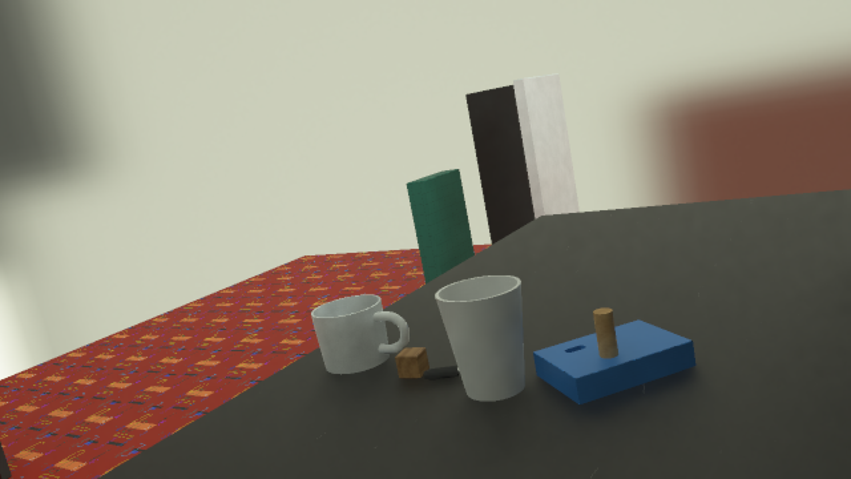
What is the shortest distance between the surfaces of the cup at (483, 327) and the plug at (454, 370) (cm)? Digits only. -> 1.8
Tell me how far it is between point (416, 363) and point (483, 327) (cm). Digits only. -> 12.6
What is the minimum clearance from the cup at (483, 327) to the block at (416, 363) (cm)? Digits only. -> 5.9
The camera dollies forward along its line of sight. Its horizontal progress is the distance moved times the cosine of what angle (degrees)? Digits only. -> 10
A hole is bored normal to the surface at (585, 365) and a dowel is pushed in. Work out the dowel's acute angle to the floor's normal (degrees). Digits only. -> 0
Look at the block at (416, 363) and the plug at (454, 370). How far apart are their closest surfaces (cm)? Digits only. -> 0.6
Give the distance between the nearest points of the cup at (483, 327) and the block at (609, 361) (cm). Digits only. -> 1.2
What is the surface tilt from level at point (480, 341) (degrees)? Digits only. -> 83
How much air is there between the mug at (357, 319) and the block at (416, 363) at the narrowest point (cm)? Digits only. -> 1.0
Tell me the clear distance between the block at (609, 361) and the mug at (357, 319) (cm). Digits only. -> 14.4
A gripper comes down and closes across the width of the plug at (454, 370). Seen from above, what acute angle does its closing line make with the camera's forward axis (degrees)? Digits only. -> 6
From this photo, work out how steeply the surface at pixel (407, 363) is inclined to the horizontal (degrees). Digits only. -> 88
